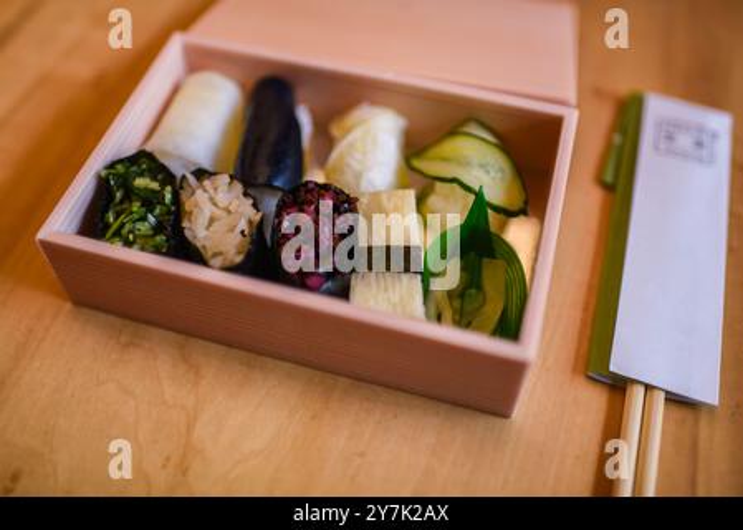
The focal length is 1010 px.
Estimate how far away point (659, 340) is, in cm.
43.2
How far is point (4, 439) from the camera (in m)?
0.41
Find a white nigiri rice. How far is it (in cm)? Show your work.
Position in the image: (217, 217)
Edge pixels: (187, 173), (237, 264)
Size in the image = √((237 - 187)² + (264 - 173)²) = 104 px
Actual size ≈ 4.2 cm
Distance = focal length · actual size / size in the image = 1010 · 4.2 / 104 = 40.8 cm
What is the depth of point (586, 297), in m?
0.46
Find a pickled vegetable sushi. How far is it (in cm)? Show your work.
Position in the image: (316, 239)
Edge pixels: (311, 181), (311, 290)
Size in the image = 290 - 181 = 109 px
Actual size ≈ 4.4 cm
Distance = focal length · actual size / size in the image = 1010 · 4.4 / 109 = 40.8 cm
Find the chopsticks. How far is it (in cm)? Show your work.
Position in the image: (641, 439)
Edge pixels: (637, 494), (644, 385)
Size in the image = √((644 - 637)² + (494 - 385)²) = 109 px
Actual size ≈ 4.5 cm
Distance = focal length · actual size / size in the image = 1010 · 4.5 / 109 = 41.7 cm
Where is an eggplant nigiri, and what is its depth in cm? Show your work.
Position in the image: (272, 138)
Edge pixels: (268, 184), (273, 77)
Size in the image = √((273 - 268)² + (184 - 77)²) = 107 px
Actual size ≈ 5.0 cm
Distance = focal length · actual size / size in the image = 1010 · 5.0 / 107 = 47.2 cm
